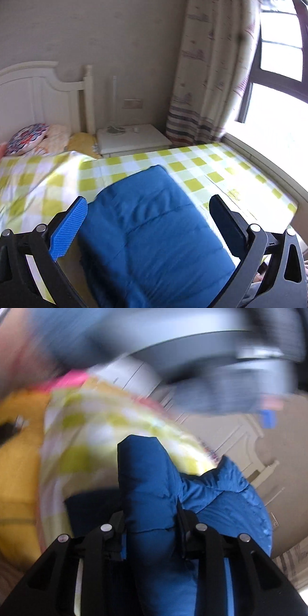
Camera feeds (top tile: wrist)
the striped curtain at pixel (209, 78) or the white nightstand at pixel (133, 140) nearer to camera the striped curtain
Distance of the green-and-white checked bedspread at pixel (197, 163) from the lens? 61.0 cm
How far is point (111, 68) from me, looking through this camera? 99.3 cm
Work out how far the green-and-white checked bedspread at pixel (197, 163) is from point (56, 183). 54.2 cm
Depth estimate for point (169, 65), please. 115.9 cm
